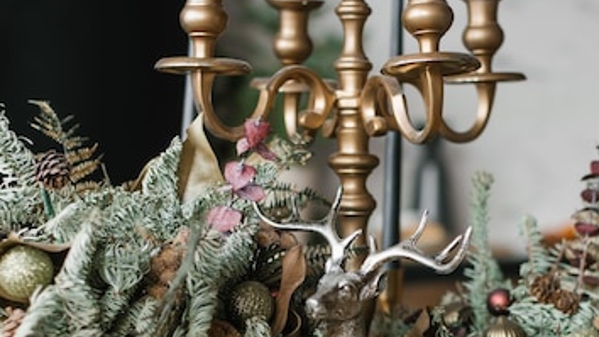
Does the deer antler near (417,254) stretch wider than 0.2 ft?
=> Nope.
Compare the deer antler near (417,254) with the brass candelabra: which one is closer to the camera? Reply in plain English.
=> The deer antler is closer.
